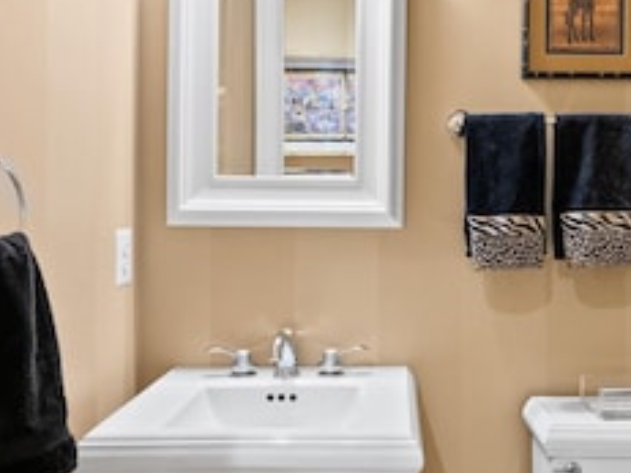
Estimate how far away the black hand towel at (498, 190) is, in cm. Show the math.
Endpoints: (503, 112), (503, 268)
Real size ≈ 36.4 cm
Size in the image = 268 - 112 = 156 px
Focal length ≈ 770 px
Depth = focal length × real size / size in the image = 770 × 36.4 / 156 = 179.7 cm
